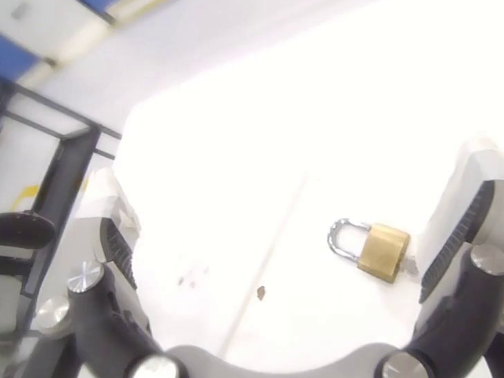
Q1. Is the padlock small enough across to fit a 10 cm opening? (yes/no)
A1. Yes.

